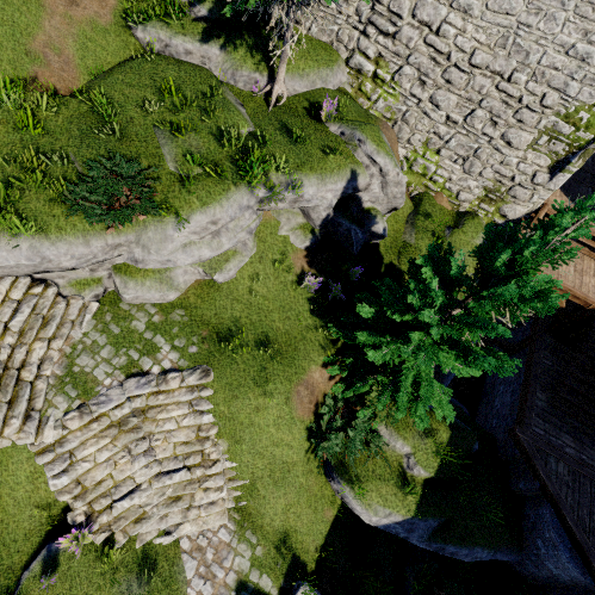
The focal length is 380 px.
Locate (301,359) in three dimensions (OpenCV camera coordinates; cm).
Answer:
(5, 172, 1115)

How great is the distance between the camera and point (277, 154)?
31.0 ft

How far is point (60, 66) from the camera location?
1020 cm

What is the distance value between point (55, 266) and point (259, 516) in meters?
8.23

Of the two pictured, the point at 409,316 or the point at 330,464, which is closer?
the point at 409,316

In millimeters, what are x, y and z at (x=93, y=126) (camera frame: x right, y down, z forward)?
(-5622, -4694, 9721)

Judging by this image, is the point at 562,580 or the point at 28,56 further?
the point at 562,580

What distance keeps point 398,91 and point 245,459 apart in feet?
41.1

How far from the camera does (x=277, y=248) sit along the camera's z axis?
1158 cm

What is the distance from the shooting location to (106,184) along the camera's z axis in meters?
8.31

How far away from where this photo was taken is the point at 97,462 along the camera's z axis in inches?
358

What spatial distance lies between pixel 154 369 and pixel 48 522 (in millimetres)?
4098

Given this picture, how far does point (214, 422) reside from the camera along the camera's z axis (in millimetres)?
10168

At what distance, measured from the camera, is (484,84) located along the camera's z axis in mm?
11895

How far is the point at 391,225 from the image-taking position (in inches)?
554

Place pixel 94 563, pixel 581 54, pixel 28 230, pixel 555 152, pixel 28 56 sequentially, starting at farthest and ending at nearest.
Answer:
pixel 555 152 > pixel 581 54 > pixel 28 56 > pixel 94 563 > pixel 28 230

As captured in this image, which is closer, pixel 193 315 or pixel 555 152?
pixel 193 315

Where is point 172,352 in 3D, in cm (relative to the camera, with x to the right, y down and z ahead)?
(-339, 143, 1015)

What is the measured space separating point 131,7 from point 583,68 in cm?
1386

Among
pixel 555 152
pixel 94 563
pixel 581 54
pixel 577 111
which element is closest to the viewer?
pixel 94 563

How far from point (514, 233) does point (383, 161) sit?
4.81m

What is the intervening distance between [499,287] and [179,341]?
766 cm

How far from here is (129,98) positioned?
10324 mm
